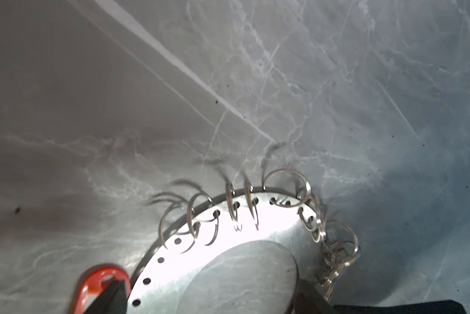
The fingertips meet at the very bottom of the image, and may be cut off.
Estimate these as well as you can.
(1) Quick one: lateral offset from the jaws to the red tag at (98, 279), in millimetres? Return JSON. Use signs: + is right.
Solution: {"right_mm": -50}
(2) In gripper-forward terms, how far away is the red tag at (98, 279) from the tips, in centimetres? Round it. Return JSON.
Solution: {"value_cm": 2}
